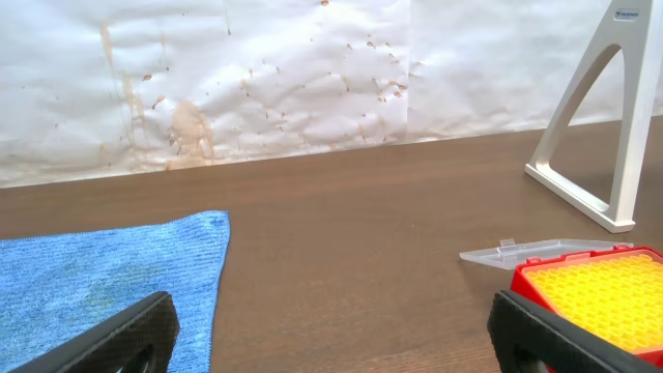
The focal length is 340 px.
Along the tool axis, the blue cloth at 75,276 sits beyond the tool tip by 0.193 m.
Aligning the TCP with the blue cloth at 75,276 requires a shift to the left.
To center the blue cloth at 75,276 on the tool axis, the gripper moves 0.285 m left and 0.174 m down.
